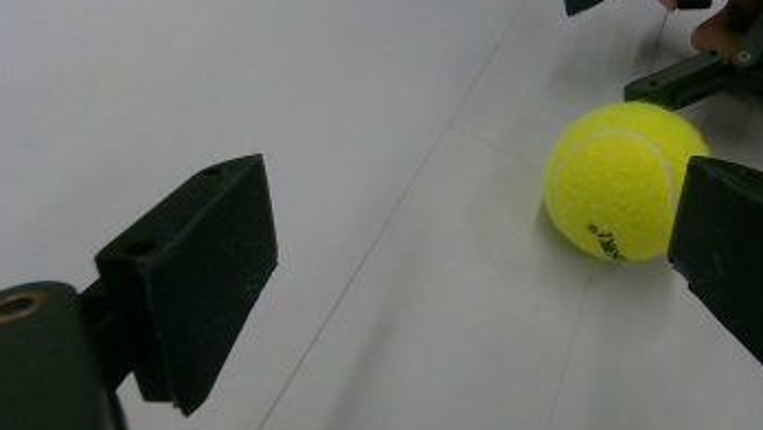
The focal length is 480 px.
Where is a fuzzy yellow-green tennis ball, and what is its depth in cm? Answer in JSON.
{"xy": [625, 150], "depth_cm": 17.5}
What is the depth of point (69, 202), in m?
0.182
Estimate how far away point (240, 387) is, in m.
0.161
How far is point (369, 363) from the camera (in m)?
0.175
